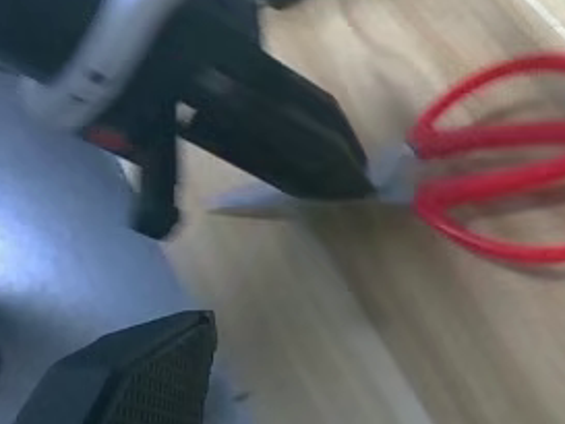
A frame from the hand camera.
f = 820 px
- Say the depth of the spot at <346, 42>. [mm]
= 365
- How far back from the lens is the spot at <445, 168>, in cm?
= 31.2
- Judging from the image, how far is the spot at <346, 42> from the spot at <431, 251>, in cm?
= 11.5
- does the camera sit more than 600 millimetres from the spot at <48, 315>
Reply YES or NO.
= YES
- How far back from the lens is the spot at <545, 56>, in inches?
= 12.7
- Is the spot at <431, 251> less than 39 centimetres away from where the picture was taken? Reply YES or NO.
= YES
